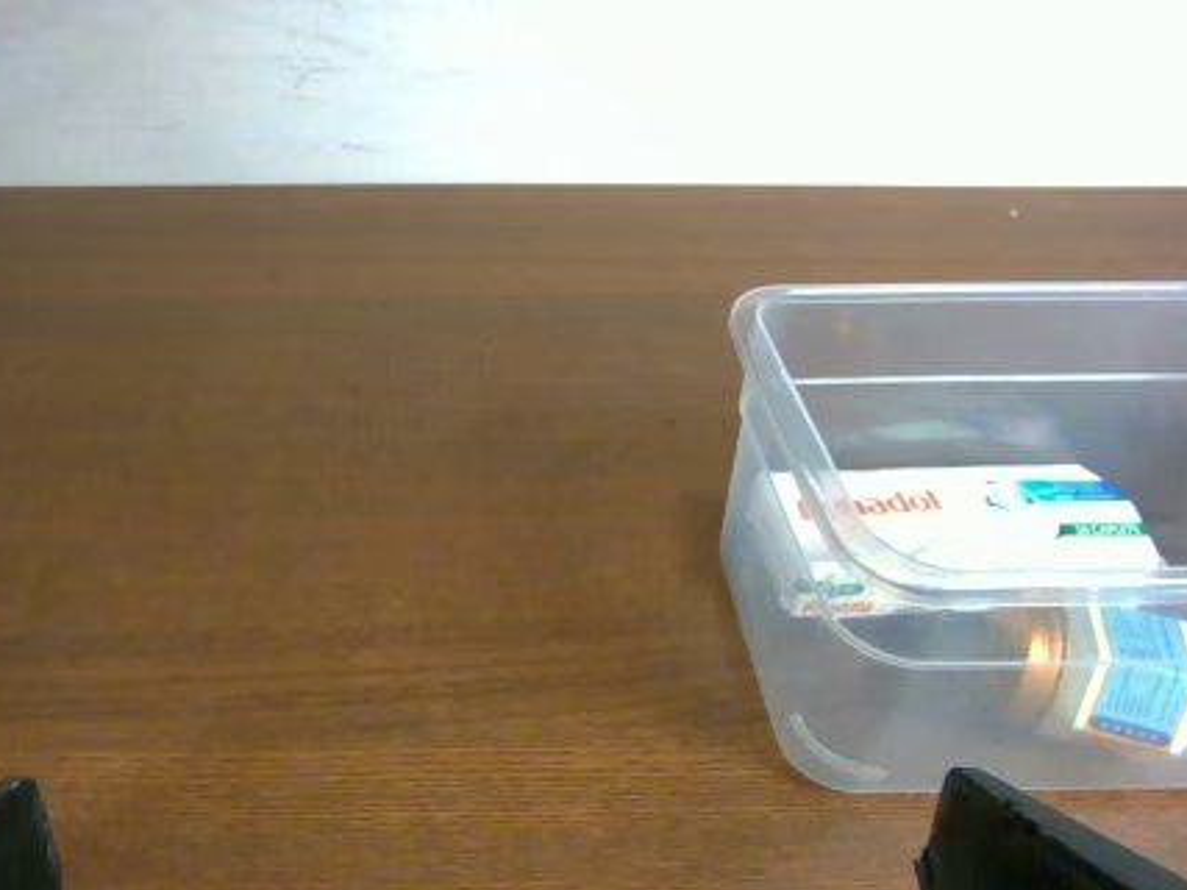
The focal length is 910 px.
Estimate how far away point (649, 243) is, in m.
0.529
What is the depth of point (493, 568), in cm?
32.8
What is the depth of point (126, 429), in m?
0.384
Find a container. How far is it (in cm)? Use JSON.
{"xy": [1174, 387], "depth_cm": 31.1}
